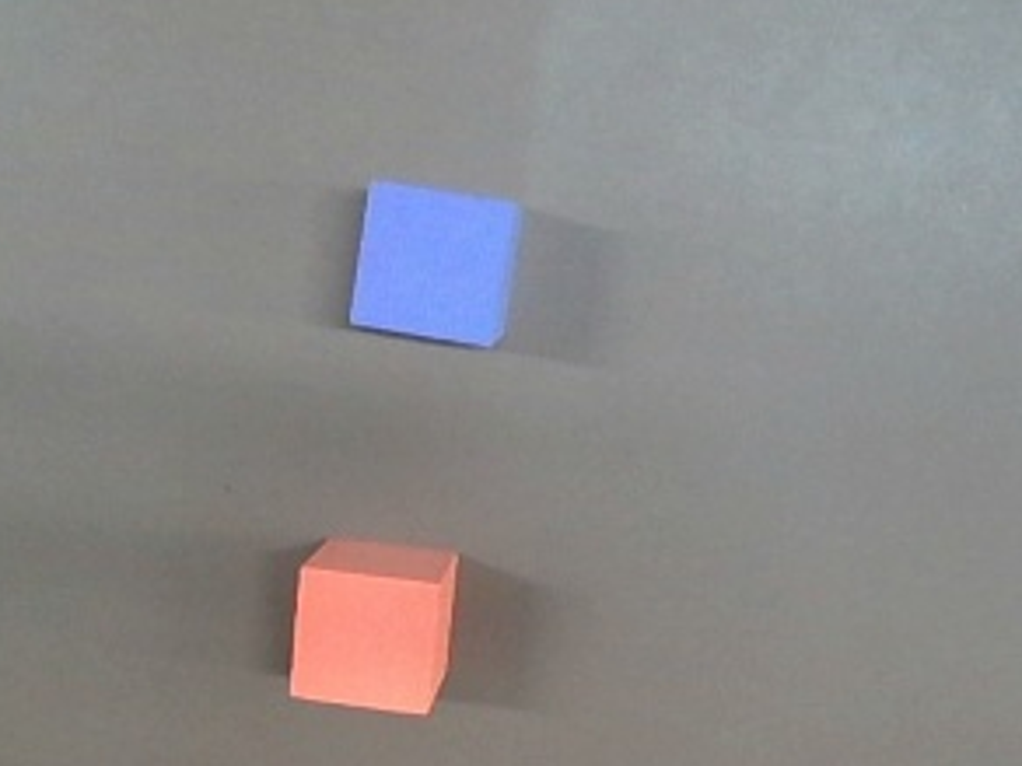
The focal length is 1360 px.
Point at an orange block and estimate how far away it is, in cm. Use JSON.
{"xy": [372, 596], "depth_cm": 58.9}
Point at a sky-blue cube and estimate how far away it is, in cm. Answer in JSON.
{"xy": [432, 281], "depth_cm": 56.3}
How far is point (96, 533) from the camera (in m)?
0.655
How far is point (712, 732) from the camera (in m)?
0.653
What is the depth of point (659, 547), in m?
0.639
